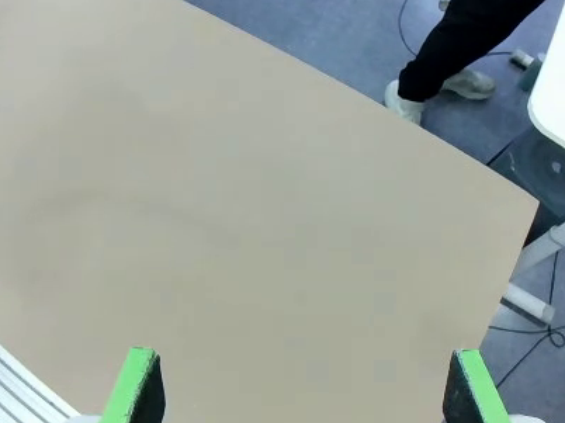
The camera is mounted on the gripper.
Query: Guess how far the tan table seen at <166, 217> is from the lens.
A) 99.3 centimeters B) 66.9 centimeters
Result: B)
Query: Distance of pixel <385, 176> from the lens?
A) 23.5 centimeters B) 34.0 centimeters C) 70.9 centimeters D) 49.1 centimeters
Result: C)
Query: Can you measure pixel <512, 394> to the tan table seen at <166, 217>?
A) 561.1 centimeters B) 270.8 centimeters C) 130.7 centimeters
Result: C)
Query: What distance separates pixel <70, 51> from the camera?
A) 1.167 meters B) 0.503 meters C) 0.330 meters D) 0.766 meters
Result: D)
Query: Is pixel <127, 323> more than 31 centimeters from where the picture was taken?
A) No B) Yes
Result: B)
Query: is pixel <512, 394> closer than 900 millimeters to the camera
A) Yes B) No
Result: B)
